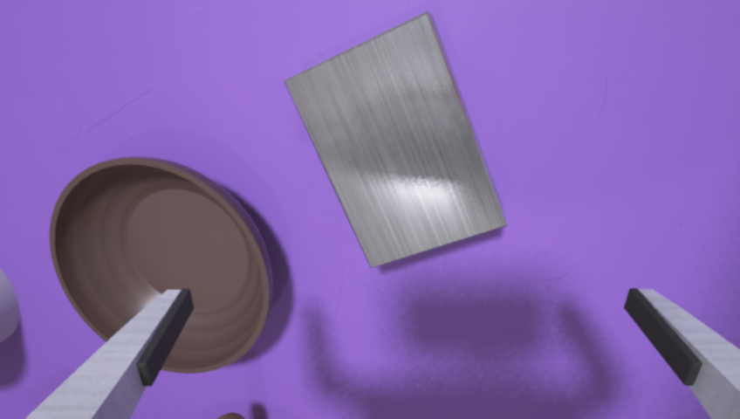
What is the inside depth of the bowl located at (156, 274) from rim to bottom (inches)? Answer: 1
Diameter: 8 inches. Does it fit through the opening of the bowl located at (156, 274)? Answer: no
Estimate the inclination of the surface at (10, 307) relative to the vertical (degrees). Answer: 1
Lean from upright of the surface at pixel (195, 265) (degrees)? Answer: 90
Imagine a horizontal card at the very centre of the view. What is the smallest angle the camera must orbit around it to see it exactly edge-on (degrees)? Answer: 67
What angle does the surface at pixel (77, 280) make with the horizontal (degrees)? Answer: 74
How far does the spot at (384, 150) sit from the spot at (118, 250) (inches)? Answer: 6
